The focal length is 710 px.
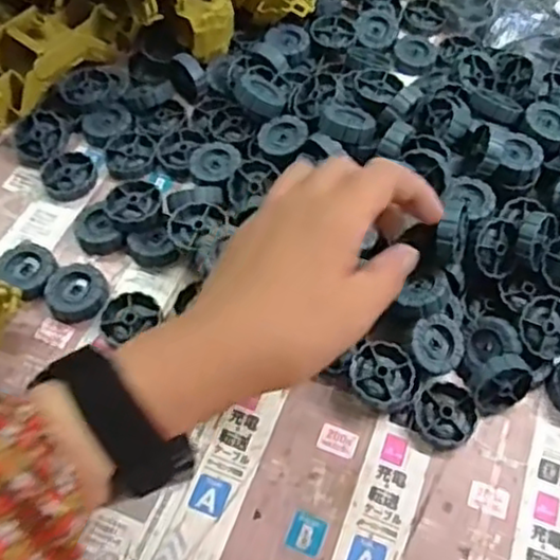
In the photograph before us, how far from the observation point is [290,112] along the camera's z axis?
522 millimetres

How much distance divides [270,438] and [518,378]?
15.6cm

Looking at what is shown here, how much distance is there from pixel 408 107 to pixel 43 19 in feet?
0.996

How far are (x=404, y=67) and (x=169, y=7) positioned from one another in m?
0.204

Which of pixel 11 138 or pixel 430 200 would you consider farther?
pixel 11 138

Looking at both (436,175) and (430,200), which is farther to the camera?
(436,175)

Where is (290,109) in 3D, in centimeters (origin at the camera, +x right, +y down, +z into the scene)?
(0.8, -12.9, 52.2)

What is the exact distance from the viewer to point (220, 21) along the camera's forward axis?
1.813 feet

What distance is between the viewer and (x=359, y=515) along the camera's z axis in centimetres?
42.1

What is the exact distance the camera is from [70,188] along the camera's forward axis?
53.5 cm

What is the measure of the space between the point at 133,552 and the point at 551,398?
0.267 meters

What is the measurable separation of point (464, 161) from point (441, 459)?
8.02 inches

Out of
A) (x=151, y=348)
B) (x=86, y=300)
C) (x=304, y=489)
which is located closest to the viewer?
(x=151, y=348)

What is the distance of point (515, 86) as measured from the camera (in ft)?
1.729

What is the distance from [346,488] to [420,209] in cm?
17.3

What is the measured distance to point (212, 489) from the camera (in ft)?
1.413

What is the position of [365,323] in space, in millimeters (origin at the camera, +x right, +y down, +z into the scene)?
(41, 20, 332)

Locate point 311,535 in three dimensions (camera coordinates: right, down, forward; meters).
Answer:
(0.019, 0.143, 0.417)

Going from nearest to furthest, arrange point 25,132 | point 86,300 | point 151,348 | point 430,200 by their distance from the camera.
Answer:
point 151,348
point 430,200
point 86,300
point 25,132

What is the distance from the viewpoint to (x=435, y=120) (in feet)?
1.596

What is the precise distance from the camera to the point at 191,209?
0.488 m

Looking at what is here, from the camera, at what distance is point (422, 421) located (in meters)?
0.442

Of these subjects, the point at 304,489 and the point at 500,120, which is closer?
the point at 304,489
